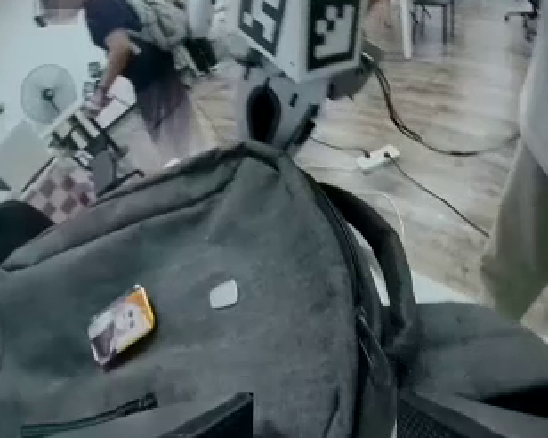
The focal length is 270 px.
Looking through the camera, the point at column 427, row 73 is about 1.82 m away.
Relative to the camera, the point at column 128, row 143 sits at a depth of 3.04 m.
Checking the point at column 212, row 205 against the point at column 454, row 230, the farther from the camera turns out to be the point at column 454, row 230.
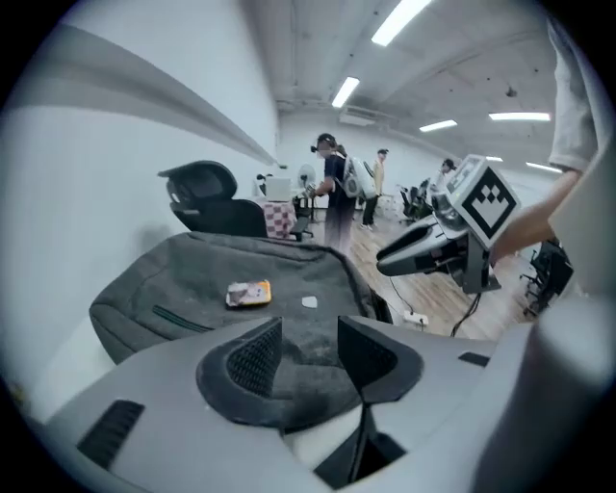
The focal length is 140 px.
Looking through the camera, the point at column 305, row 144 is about 3.87 m away.
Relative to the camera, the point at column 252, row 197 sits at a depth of 1.84 m.
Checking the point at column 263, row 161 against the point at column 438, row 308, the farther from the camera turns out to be the point at column 263, row 161.
